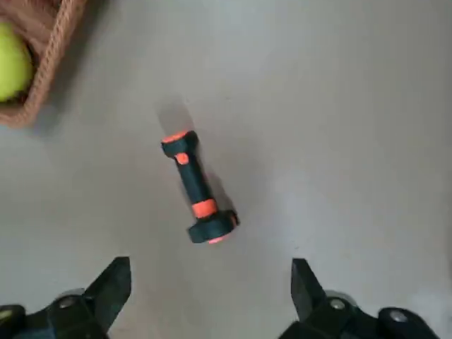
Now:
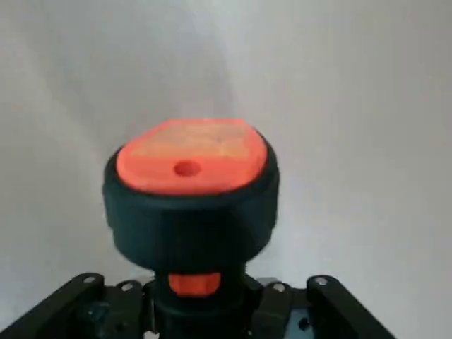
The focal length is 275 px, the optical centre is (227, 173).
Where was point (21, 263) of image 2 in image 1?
[127, 229]
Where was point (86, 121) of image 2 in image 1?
[165, 157]
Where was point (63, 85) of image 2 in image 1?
[155, 141]
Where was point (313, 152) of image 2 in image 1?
[278, 172]
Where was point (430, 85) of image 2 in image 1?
[339, 137]
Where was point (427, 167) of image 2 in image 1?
[344, 179]
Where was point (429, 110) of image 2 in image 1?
[340, 149]
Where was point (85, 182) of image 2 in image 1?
[162, 187]
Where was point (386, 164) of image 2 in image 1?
[320, 178]
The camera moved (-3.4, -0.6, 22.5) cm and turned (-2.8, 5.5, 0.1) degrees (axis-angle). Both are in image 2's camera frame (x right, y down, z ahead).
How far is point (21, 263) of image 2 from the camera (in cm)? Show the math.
Match in image 1: (127, 229)
Lens distortion: small
Without the rotation = (127, 229) rotated by (2.8, -5.5, -0.1) degrees = (97, 217)
Shift in x = 97 - 21 = 76 px
Pixels from centre = 97 - 227 = -130 px
Depth = (focal length · move right - pixels from centre · move ahead) / shift = (275 · (-3.4) - (-130) · 22.5) / 76 = (-935 - (-2925)) / 76 = 1990 / 76 = 26.2 cm
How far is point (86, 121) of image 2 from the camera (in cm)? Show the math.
Match in image 1: (165, 157)
Lens distortion: small
Without the rotation = (165, 157) rotated by (2.8, -5.5, -0.1) degrees = (136, 143)
Shift in x = 136 - 86 = 50 px
Pixels from centre = 136 - 227 = -91 px
Depth = (focal length · move right - pixels from centre · move ahead) / shift = (275 · (-3.4) - (-91) · 22.5) / 50 = (-935 - (-2047.5)) / 50 = 1112.5 / 50 = 22.2 cm
